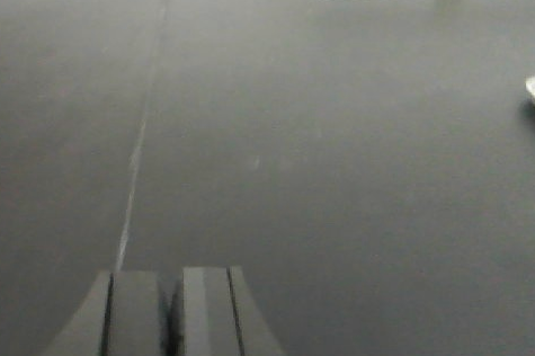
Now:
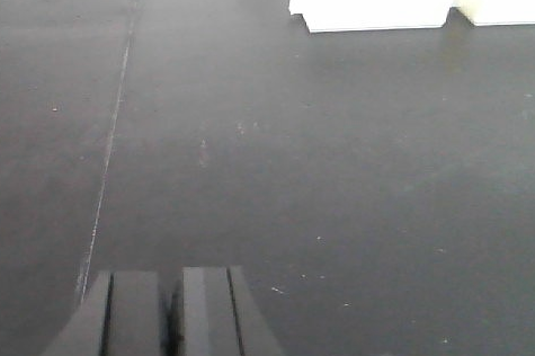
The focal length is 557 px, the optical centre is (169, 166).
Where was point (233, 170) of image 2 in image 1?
[252, 94]
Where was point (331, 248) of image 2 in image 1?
[327, 144]
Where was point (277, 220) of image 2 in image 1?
[286, 126]
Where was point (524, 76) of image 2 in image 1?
[503, 28]
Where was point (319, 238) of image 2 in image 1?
[318, 138]
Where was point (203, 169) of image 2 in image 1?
[227, 93]
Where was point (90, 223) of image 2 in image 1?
[137, 127]
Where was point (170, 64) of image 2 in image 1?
[199, 19]
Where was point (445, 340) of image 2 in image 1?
[409, 200]
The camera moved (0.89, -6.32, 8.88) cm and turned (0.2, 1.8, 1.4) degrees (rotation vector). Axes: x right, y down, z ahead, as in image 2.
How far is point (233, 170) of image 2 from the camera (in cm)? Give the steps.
Same point in image 1: (252, 94)
Lens distortion: small
Corrected for the turn = (252, 94) rotated by (-0.2, -1.8, -1.4) degrees = (232, 94)
Parallax in y = 94 − 170 = -76 px
Pixels from centre = 94 − 166 = -72 px
Depth = (focal length × move down − pixels from centre × move ahead) ÷ parallax = (557 × (-6.32) − (-72) × 8.88) ÷ (-76) = (-3520.24 − (-639.36)) ÷ (-76) = -2880.88 ÷ (-76) = 37.9 cm
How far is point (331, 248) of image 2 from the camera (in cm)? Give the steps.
Same point in image 1: (327, 144)
Lens distortion: small
Corrected for the turn = (327, 144) rotated by (-0.2, -1.8, -1.4) degrees = (308, 143)
Parallax in y = 143 − 248 = -105 px
Pixels from centre = 143 − 166 = -23 px
Depth = (focal length × move down − pixels from centre × move ahead) ÷ parallax = (557 × (-6.32) − (-23) × 8.88) ÷ (-105) = (-3520.24 − (-204.24)) ÷ (-105) = -3316 ÷ (-105) = 31.6 cm
